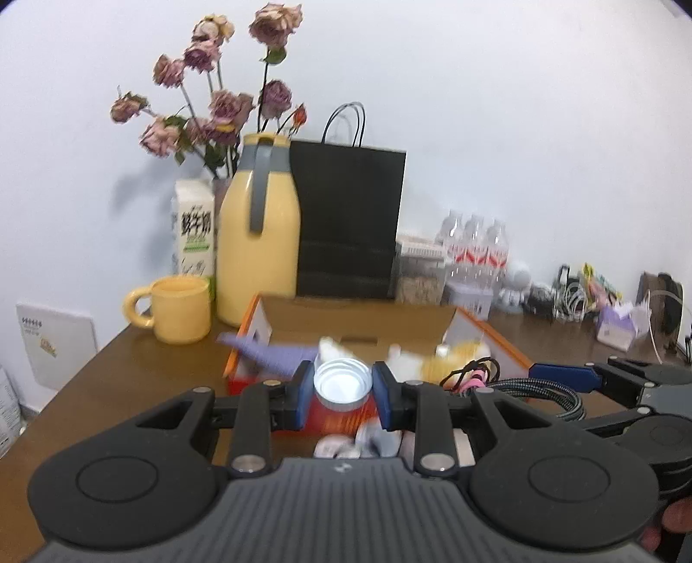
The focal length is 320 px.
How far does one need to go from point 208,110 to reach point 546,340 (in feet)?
3.037

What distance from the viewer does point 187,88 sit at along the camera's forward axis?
0.602m

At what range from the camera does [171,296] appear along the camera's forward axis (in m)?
0.408

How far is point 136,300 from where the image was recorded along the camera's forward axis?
16.55 inches

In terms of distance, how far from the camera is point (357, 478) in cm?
5.5

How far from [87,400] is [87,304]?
0.666m

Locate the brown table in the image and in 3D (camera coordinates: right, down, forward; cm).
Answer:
[130,368], at (-27.6, 10.2, 34.3)

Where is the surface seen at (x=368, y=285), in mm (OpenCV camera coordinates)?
(51, -8, 659)

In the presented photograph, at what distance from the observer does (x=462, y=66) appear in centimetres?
63.4

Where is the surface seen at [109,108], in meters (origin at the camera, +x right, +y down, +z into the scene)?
(-0.621, -0.479, 0.586)

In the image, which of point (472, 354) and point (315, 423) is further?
point (472, 354)

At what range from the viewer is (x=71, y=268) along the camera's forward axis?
69.8cm

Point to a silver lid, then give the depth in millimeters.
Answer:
(343, 383), 143 millimeters

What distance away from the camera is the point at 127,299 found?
0.412 meters

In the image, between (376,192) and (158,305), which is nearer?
(158,305)

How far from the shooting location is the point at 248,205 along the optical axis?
1.504 feet

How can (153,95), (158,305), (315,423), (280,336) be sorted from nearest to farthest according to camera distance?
(315,423), (158,305), (280,336), (153,95)

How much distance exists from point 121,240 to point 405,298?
72.7 centimetres

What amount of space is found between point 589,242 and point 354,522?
1.104 meters
